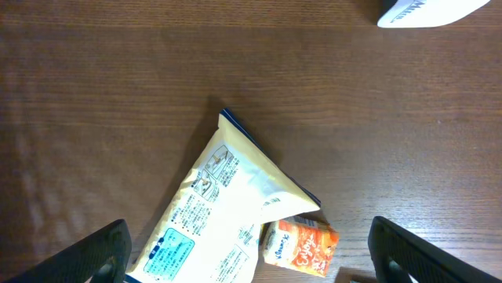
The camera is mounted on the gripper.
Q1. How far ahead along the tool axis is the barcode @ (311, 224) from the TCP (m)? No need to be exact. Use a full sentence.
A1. Moving straight along its axis, the tool tip reaches the level of the barcode @ (311, 224) after 0.15 meters.

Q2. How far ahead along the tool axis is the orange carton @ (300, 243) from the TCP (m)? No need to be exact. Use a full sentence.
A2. Moving straight along its axis, the tool tip reaches the level of the orange carton @ (300, 243) after 0.13 meters.

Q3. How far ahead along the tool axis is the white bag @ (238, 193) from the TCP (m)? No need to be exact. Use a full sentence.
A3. Moving straight along its axis, the tool tip reaches the level of the white bag @ (238, 193) after 0.12 meters.

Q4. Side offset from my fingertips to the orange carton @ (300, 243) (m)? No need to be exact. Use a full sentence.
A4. Lining my fingers up with the orange carton @ (300, 243) takes a sideways move of 0.05 meters to the right.

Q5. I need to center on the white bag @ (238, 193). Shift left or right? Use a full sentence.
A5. To center on the white bag @ (238, 193), the arm must translate left.

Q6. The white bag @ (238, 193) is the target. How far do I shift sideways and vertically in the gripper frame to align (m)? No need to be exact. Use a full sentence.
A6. Aligning the claw with the white bag @ (238, 193) in the gripper's frame takes 0.01 meters to the left and 0.08 meters down.

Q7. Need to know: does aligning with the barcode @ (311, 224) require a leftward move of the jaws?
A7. no

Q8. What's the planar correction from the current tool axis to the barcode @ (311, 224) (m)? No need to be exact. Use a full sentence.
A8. In the end effector's frame, pointing the fingers straight at the barcode @ (311, 224) calls for a shift of 0.07 meters to the right and 0.14 meters down.

